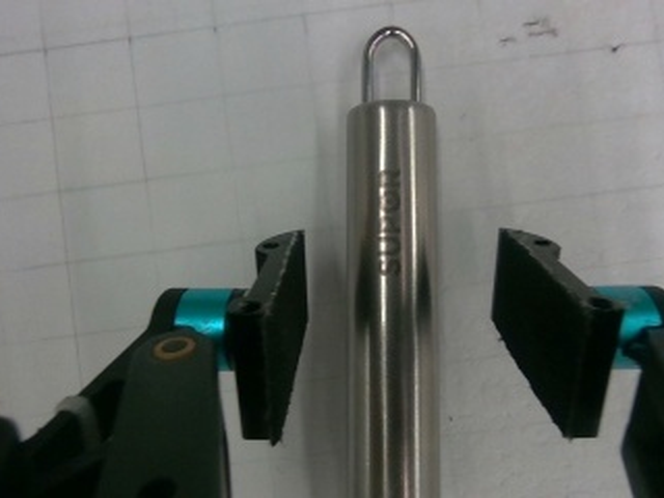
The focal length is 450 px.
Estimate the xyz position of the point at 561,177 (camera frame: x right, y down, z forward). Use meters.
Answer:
(0.062, -0.019, 0.118)

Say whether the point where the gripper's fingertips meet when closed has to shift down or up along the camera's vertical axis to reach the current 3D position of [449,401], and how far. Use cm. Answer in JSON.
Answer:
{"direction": "down", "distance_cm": 3.4}

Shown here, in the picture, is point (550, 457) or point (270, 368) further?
point (550, 457)

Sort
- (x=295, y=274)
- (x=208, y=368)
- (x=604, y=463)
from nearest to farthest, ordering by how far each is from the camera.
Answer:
1. (x=208, y=368)
2. (x=295, y=274)
3. (x=604, y=463)

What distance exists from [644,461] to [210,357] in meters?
0.063

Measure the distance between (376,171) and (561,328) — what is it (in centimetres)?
5.5

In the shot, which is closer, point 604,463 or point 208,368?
point 208,368

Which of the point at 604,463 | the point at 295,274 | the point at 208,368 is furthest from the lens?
the point at 604,463

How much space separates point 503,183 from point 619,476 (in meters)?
0.084

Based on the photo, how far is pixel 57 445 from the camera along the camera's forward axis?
0.058 m

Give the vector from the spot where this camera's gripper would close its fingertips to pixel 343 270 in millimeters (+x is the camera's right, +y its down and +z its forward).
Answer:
(-11, -1, 9)

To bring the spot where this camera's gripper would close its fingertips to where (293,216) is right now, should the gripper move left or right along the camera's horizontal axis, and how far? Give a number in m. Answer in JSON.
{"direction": "left", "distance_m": 0.025}

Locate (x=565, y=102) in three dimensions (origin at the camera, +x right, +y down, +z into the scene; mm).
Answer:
(63, -40, 119)

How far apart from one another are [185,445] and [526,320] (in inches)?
2.45

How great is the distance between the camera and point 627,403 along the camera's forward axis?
10.0 centimetres

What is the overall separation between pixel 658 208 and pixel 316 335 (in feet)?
0.322

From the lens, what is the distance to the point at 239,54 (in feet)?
0.405

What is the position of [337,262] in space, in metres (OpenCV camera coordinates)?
(0.001, 0.004, 0.121)

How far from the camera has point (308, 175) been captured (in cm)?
12.2

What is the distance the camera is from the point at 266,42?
123 mm

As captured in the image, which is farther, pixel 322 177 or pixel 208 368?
pixel 322 177

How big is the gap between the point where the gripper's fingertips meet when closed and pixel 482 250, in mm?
27

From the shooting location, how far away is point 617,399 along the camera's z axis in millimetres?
101

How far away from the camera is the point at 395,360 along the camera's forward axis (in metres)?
0.105

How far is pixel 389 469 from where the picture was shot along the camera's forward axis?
103 mm

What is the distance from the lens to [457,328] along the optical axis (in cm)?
11.9
